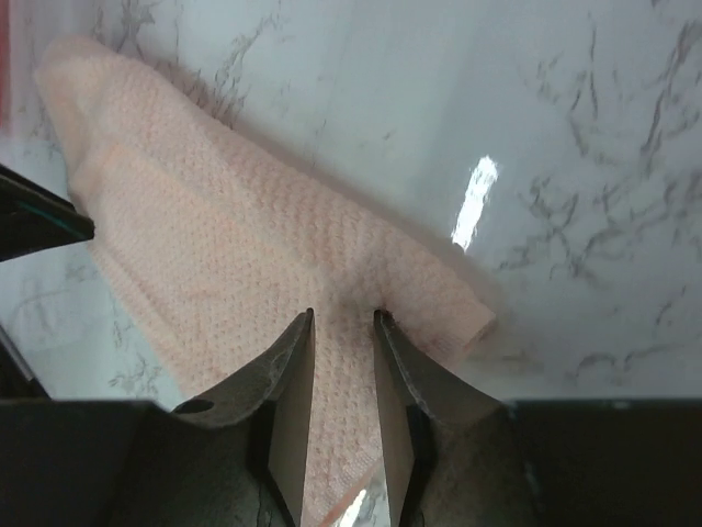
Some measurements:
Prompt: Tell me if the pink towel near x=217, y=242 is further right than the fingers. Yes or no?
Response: No

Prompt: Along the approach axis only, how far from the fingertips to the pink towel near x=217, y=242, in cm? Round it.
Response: The remaining forward travel before the fingers are even with the pink towel near x=217, y=242 is 5 cm.

